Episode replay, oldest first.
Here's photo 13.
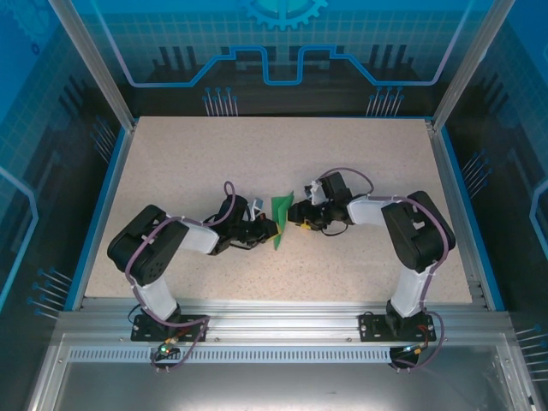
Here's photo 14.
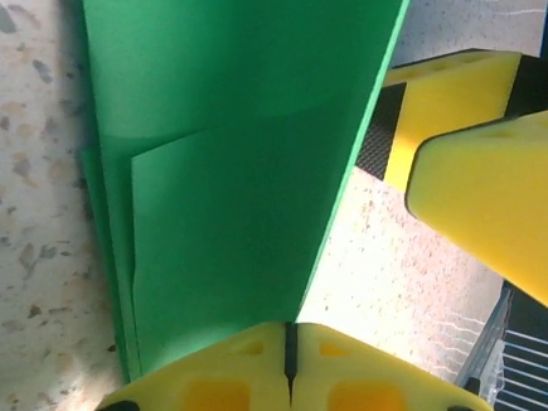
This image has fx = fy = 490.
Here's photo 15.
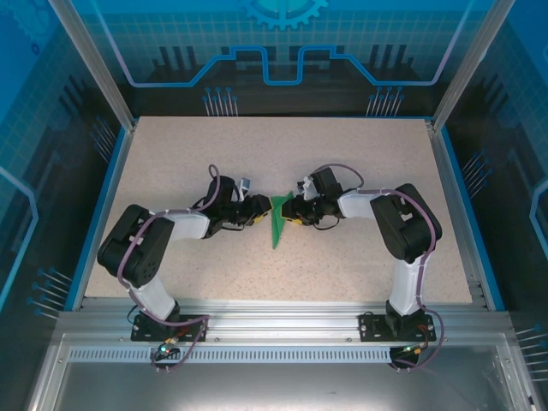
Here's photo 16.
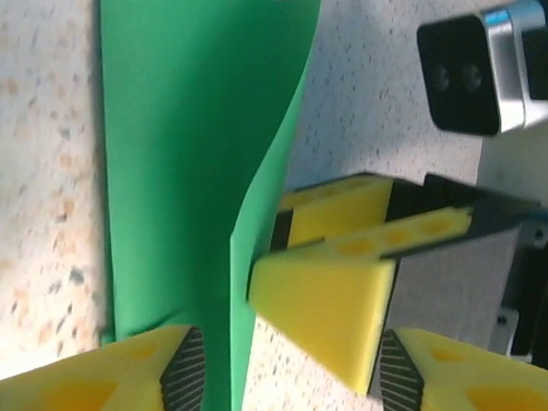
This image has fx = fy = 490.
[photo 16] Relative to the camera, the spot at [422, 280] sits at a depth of 12.1 centimeters.
